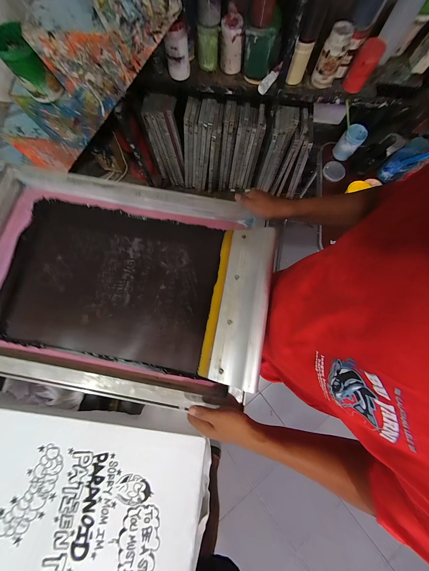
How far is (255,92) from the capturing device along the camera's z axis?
0.899m

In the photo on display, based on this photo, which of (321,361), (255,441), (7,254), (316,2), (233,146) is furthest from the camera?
(233,146)

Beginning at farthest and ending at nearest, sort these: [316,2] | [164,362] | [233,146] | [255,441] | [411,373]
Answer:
[233,146] > [316,2] > [164,362] > [255,441] > [411,373]

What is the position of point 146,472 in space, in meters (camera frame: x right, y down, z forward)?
(-0.160, 0.440, 0.446)

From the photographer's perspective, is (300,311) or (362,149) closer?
(300,311)

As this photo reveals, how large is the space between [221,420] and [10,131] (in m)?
1.740

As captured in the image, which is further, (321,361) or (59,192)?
(59,192)

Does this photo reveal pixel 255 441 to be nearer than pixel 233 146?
Yes

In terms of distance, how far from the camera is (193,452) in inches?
18.00

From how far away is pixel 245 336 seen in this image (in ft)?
1.221

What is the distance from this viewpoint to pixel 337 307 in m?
0.244

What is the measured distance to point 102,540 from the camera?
41.6cm

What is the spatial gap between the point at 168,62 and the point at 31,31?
48.0 centimetres

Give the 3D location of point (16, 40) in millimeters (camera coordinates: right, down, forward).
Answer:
(-725, -898, 694)

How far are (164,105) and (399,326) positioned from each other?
1.512 metres

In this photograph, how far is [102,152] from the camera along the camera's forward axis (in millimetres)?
1302

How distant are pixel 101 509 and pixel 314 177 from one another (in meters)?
1.623

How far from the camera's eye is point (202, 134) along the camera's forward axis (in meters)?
1.035

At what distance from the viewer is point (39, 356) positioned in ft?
1.306

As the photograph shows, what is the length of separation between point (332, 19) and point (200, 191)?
0.985 metres

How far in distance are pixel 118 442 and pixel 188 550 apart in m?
0.270

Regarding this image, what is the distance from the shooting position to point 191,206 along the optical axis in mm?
463

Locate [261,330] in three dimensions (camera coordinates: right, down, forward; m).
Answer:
(0.093, 0.087, 0.371)
